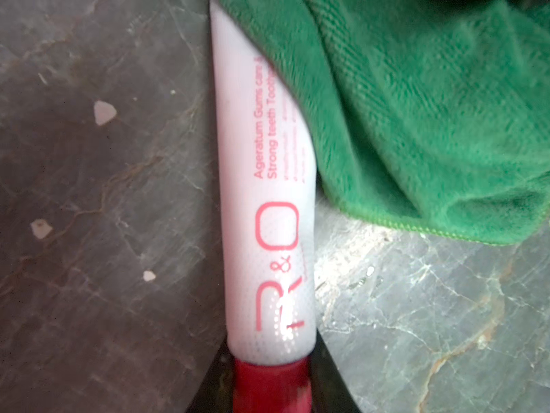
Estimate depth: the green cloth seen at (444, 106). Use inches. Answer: ~3.2 inches
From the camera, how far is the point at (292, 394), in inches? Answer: ~2.6 inches
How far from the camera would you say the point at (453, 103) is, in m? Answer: ~0.080 meters
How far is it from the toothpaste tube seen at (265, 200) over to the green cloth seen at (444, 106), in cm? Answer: ~6.9 centimeters
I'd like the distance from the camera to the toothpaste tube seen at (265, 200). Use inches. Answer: ~2.9 inches
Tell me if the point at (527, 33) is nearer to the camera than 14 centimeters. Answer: Yes
